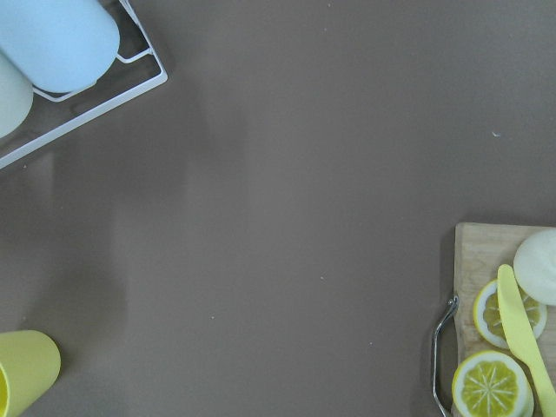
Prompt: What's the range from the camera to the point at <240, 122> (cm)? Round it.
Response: 37

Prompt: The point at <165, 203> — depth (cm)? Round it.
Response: 36

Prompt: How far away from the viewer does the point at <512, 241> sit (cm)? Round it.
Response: 34

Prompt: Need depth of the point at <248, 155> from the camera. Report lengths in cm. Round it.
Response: 36

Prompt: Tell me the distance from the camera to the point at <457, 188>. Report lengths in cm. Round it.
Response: 36

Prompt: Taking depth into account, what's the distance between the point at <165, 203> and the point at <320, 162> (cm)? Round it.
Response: 14

